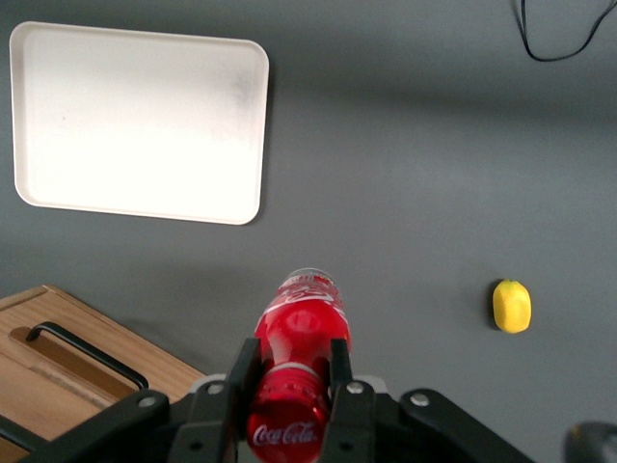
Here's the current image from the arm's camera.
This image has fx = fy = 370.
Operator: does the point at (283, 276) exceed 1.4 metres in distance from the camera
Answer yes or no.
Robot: no
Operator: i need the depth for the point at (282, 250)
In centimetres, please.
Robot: approximately 58.1 centimetres
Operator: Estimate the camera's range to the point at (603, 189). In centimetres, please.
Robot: approximately 55.8 centimetres
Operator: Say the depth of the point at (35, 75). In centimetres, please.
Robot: approximately 55.1 centimetres
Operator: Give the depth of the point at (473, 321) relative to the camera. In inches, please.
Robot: approximately 23.3 inches
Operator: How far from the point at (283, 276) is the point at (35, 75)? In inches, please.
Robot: approximately 18.9 inches
